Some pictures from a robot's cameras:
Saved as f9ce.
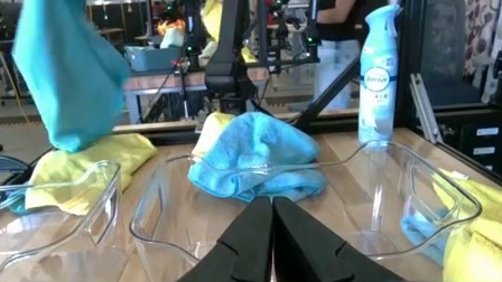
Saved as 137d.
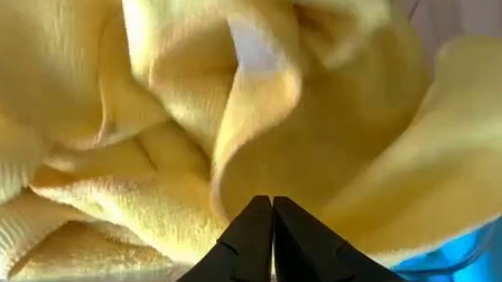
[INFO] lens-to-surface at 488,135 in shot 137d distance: 0.140 meters
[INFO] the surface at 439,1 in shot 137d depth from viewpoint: 0.293 meters
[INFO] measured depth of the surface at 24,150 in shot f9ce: 3.033 meters
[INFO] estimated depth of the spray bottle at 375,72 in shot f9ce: 0.615 meters
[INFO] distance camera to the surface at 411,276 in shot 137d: 0.198 meters
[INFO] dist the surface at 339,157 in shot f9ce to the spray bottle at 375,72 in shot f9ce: 0.156 meters
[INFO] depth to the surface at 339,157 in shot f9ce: 0.638 meters
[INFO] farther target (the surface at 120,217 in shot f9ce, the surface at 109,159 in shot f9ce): the surface at 109,159 in shot f9ce
